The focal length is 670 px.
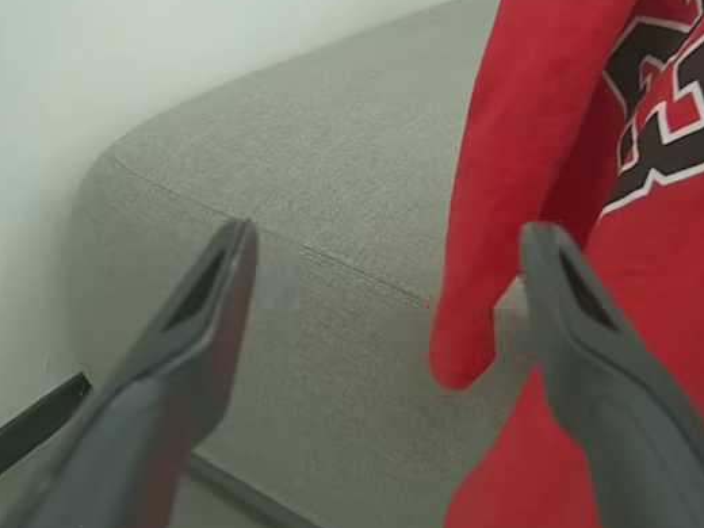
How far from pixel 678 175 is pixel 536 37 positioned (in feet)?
0.26

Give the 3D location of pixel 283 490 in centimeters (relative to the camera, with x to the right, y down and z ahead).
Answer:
(-4.9, 16.7, 51.9)

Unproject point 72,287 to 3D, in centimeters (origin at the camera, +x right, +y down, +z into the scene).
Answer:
(-22.9, 1.8, 56.0)

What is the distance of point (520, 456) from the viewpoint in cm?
27.3

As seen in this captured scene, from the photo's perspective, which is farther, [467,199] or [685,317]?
[467,199]

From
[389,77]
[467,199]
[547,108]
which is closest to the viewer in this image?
[547,108]

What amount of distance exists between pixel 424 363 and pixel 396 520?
0.13 m

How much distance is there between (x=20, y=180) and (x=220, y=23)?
249 millimetres

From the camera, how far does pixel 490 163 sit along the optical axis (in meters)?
0.26

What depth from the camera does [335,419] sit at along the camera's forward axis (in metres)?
0.45

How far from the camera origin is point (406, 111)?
543mm

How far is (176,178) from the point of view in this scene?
19.16 inches

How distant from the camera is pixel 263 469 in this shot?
51.8 centimetres

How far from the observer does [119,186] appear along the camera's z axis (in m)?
0.50

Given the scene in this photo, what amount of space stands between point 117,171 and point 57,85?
9.4cm

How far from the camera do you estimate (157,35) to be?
1.931 feet

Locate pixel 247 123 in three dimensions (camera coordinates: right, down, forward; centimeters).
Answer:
(-8.3, -11.2, 52.0)

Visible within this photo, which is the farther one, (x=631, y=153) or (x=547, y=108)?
(x=547, y=108)

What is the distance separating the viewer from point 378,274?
0.42m

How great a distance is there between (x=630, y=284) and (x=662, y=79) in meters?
0.06

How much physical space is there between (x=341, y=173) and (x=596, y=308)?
393mm

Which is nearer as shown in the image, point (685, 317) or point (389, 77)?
point (685, 317)

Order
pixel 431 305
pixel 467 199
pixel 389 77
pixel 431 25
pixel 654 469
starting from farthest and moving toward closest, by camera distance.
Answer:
pixel 431 25 > pixel 389 77 > pixel 431 305 > pixel 467 199 > pixel 654 469
